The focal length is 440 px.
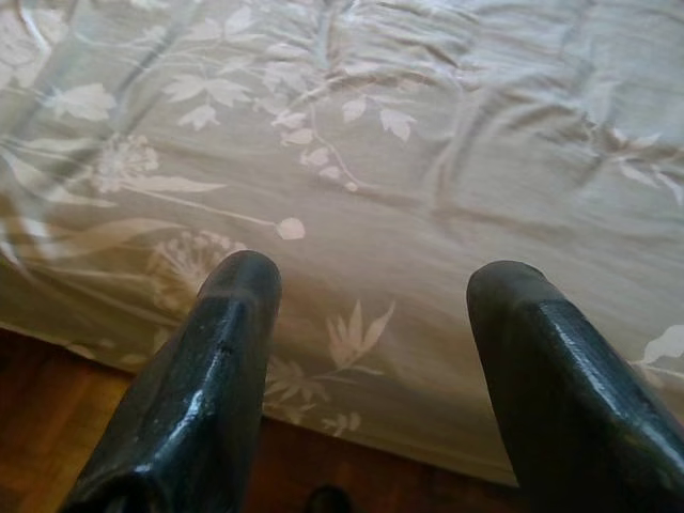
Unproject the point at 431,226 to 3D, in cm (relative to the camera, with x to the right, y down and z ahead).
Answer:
(7.2, -2.3, 35.0)

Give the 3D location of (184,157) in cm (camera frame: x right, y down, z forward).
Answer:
(-12.9, -7.9, 35.0)

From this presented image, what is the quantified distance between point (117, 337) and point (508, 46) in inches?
19.78

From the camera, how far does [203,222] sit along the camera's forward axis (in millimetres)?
330

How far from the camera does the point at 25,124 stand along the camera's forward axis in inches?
13.55

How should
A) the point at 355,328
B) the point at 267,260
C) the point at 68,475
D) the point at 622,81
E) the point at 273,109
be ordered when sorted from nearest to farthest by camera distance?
1. the point at 267,260
2. the point at 355,328
3. the point at 273,109
4. the point at 622,81
5. the point at 68,475

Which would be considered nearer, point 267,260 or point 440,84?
point 267,260

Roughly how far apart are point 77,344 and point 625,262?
52.5 cm

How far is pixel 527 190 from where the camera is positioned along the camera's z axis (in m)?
0.378

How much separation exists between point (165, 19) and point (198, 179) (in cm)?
19.4

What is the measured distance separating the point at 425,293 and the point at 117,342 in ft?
0.953

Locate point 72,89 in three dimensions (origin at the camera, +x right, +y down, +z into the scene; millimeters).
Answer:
(-230, -141, 364)

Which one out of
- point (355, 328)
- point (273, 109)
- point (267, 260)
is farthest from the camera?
point (273, 109)

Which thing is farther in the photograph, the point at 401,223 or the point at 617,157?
the point at 617,157

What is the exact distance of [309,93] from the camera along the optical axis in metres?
0.399

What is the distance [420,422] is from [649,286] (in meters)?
0.220

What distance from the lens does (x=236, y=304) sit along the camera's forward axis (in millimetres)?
72

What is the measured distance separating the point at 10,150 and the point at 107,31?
14.7 centimetres

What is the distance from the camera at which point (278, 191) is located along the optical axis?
34.7 centimetres

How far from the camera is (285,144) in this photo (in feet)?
1.209

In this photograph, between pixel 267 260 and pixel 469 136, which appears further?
pixel 469 136

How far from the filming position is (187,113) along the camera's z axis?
37.0cm

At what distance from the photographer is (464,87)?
43.1cm
